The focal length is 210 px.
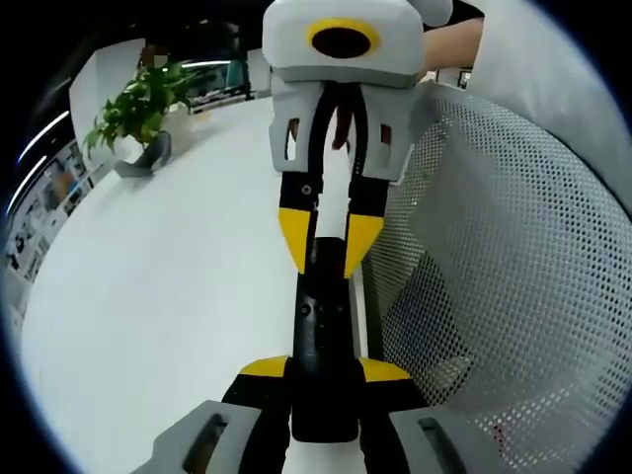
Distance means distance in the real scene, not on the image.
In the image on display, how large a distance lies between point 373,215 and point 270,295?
3.85 inches

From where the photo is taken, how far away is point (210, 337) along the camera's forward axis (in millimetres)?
132

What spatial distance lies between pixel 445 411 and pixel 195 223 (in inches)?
10.88

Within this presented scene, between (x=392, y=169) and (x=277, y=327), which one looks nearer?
(x=392, y=169)

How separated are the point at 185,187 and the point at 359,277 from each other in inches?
12.46

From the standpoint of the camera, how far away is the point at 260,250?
0.186 metres

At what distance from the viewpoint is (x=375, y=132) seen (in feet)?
0.316

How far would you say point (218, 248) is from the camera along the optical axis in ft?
0.619

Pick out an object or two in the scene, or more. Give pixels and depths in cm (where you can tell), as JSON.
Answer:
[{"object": "slim black remote control", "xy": [321, 316], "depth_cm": 11.9}, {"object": "white table", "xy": [168, 296], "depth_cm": 15.1}, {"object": "potted green plant", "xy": [138, 114]}]

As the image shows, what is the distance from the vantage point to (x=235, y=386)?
71 millimetres

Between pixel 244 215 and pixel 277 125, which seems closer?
pixel 277 125

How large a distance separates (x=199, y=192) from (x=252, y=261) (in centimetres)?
18.1

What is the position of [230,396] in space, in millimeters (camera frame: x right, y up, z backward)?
(-39, -57, -64)

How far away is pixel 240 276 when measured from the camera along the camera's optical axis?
167mm

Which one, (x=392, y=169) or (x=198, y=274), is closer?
(x=392, y=169)

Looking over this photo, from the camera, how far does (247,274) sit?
16.9cm

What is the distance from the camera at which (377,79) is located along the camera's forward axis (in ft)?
0.244

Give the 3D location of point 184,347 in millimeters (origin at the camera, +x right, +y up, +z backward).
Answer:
(-112, -72, -123)
